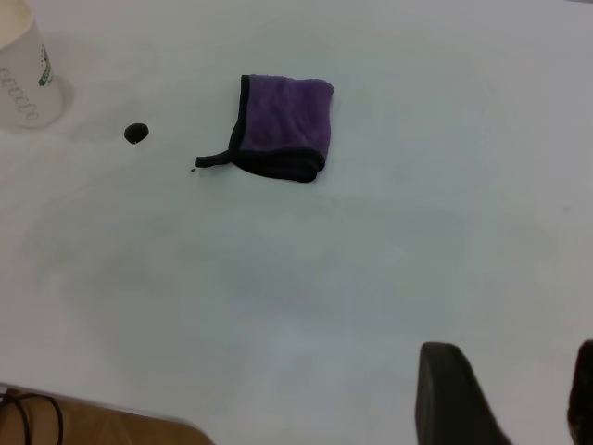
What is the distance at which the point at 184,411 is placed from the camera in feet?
1.505

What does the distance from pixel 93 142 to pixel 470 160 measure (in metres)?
0.394

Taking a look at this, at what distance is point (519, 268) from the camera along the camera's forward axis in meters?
0.510

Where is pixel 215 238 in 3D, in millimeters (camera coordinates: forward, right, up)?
(539, -73, -11)

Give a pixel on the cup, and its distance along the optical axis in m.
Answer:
[27,74], 0.553 m

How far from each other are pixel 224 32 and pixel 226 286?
33.5 centimetres

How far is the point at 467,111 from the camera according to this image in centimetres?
60.5

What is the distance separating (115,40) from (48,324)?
360 millimetres

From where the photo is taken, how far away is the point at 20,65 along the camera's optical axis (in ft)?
1.776

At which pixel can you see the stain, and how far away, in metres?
[137,133], 0.608 metres

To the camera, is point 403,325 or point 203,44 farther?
point 203,44

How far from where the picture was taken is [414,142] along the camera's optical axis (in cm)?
58.7

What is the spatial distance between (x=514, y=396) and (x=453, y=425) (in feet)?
1.342

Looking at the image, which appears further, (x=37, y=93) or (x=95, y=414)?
(x=37, y=93)

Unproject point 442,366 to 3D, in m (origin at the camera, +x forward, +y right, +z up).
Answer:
(0.109, 0.029, -0.027)

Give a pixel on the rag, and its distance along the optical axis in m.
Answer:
(281, 127), 0.580 m

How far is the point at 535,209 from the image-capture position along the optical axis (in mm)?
541

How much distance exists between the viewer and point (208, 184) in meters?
0.571

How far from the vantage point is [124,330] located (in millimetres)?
496

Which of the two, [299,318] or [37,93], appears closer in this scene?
[299,318]
